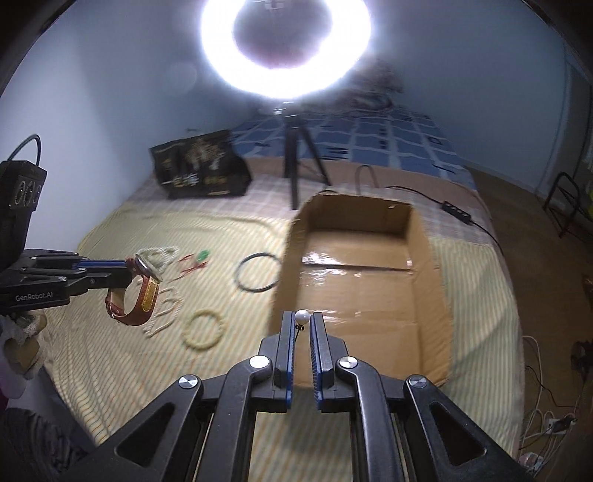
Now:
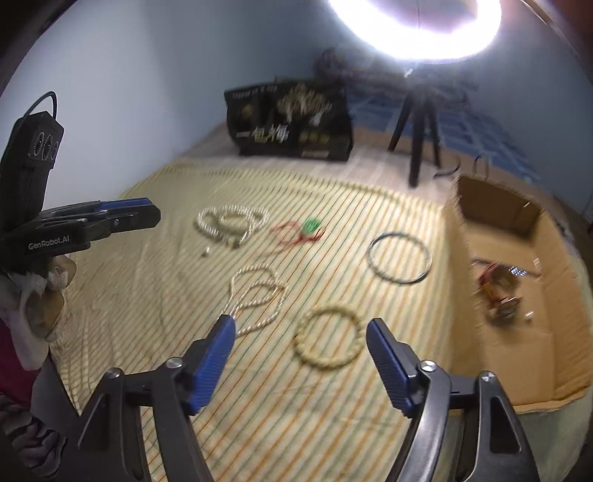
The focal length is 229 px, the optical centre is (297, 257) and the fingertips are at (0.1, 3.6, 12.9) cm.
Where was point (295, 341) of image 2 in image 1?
[183, 334]
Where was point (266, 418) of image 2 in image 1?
[168, 381]
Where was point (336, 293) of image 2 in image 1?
[210, 301]
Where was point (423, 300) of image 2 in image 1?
[268, 303]
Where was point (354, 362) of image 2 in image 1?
[216, 345]
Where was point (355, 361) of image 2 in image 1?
[217, 344]
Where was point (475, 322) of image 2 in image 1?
[281, 320]
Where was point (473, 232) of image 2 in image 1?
[334, 241]
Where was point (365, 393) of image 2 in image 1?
[221, 366]
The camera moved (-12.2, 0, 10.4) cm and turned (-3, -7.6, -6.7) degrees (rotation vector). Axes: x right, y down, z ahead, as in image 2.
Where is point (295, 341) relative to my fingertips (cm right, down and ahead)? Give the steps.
In image 1: (183, 334)
Lens distortion: too large to triangulate
Depth by eye ≈ 18.4 cm
Right of the camera ≈ -0.2 cm
Down from the camera ≈ 7.1 cm
Offset = (right, down, depth) − fingertips = (-0.2, 7.1, 18.4) − (0.1, 3.6, 12.9) = (-0.3, 3.5, 5.5) cm
Between the fingers? no
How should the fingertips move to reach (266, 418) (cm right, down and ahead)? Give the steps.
In image 1: (168, 381)
Lens distortion: too large to triangulate
Depth by eye ≈ 14.5 cm
Right of the camera ≈ -2.5 cm
Down from the camera ≈ 12.5 cm
Offset = (right, down, depth) − fingertips = (-2.5, 12.5, 14.5) − (0.1, 3.6, 12.9) = (-2.6, 8.9, 1.6) cm
Between the fingers? no
